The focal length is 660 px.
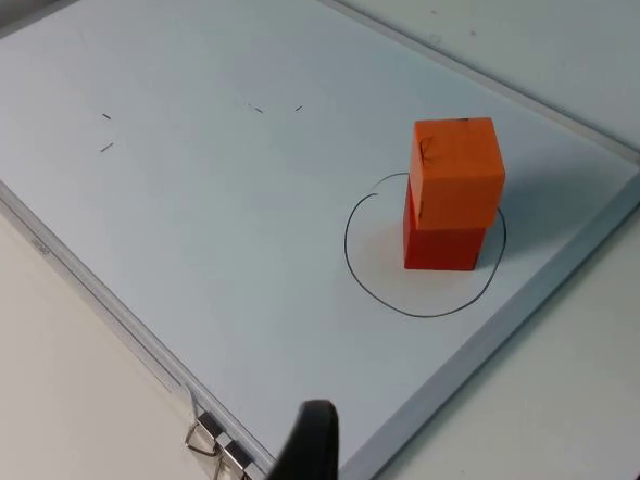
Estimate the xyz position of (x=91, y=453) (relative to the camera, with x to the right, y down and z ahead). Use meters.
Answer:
(-0.142, 0.133, 0.417)

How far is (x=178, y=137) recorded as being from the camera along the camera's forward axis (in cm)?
58.9

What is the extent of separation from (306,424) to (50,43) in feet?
2.261

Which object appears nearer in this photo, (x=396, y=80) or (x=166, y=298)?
(x=166, y=298)

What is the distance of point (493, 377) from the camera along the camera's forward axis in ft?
1.415

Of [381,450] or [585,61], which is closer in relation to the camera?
[381,450]

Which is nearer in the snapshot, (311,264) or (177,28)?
(311,264)

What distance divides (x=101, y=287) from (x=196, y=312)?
0.077 meters

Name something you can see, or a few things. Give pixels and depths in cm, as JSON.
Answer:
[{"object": "orange cube", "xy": [456, 168], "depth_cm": 40.5}, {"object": "red cube", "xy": [443, 247], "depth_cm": 45.8}]

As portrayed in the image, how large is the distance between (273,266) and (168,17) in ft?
1.163

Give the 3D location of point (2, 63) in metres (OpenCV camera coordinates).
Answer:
(-0.316, -0.176, 0.677)

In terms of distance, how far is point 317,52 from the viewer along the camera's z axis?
0.656 metres

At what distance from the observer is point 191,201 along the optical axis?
541mm

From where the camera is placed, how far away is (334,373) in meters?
0.435

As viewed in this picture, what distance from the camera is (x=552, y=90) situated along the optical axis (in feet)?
2.004

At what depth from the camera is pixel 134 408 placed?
0.434 m

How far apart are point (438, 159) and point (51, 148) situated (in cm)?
35.8

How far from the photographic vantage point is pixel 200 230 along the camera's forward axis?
20.48 inches
